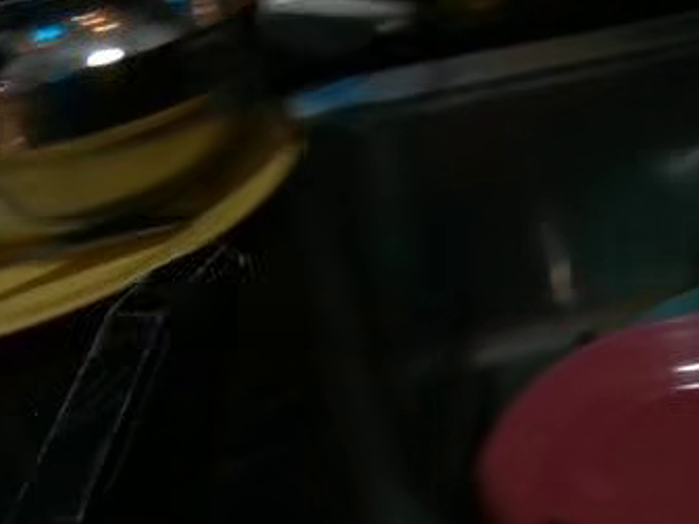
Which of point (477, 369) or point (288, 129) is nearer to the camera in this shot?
point (288, 129)

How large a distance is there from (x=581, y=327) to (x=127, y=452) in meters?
0.518

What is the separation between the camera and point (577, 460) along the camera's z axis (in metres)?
0.376

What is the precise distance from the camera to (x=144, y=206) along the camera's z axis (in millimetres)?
319

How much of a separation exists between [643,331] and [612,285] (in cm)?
15.6

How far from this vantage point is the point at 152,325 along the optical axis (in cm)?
8.7

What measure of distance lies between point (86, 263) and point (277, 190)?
7.7cm

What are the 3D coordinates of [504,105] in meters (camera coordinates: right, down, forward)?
(0.094, -0.096, 0.508)

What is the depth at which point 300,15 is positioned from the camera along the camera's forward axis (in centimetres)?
44.1

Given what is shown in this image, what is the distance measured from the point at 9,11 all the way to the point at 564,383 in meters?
0.309

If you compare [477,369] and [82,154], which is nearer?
[82,154]

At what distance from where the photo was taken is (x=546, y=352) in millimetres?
550

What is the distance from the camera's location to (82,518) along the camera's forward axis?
0.070 metres

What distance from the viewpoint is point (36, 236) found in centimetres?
31.5

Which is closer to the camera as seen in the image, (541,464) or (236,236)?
(236,236)

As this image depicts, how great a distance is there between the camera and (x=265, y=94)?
14.05 inches

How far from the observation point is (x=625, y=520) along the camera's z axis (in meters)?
0.345

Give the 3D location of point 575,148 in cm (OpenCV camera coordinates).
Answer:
(14.1, -7.1, 52.0)

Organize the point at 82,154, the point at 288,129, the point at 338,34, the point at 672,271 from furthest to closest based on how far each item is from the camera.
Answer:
the point at 672,271, the point at 338,34, the point at 288,129, the point at 82,154

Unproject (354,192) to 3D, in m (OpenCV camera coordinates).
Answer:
(0.003, -0.041, 0.496)

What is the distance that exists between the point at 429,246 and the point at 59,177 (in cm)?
26.9

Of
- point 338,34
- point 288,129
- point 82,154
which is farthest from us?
point 338,34

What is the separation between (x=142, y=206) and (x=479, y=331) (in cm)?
28.6
